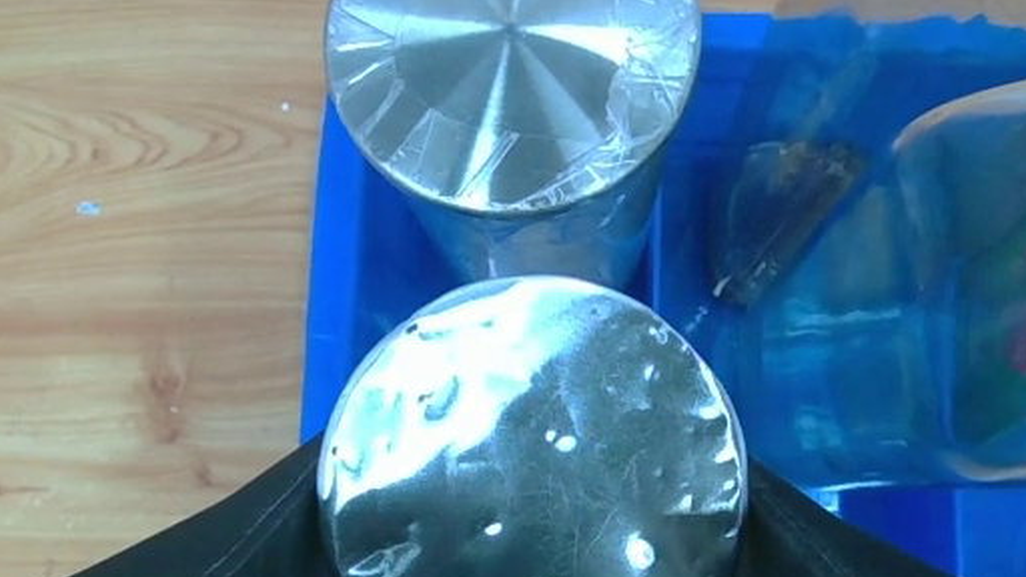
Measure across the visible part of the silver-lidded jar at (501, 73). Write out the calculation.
Physical size ~ 6.5 cm
Edges: (328, 66), (692, 81)
Size in pixels = sqrt((692 - 328)**2 + (81 - 66)**2) = 364 px
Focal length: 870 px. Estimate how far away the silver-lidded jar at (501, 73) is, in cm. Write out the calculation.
Depth = focal length * physical size / size in pixels = 870 * 6.5 / 364 = 15.5 cm
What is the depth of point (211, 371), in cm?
31.1
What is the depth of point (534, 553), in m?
0.11
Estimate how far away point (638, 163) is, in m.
0.15
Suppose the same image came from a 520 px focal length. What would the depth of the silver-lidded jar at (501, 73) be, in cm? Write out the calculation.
Depth = focal length * physical size / size in pixels = 520 * 6.5 / 364 = 9.3 cm
